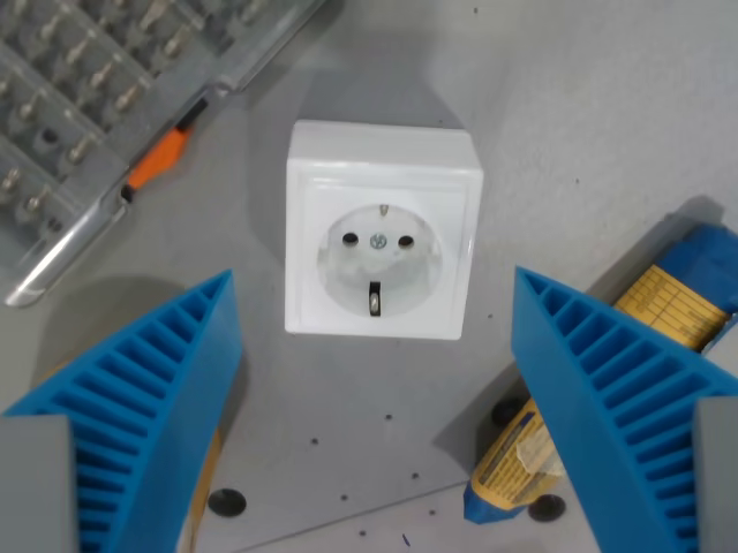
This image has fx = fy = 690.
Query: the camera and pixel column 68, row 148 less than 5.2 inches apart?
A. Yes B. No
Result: B
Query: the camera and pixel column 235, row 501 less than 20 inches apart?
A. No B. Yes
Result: B
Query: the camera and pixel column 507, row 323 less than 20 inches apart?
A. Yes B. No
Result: A
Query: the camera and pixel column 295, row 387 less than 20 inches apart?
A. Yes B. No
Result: A
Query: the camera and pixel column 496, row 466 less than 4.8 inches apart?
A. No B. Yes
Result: A
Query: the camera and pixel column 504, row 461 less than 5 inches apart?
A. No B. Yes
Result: A
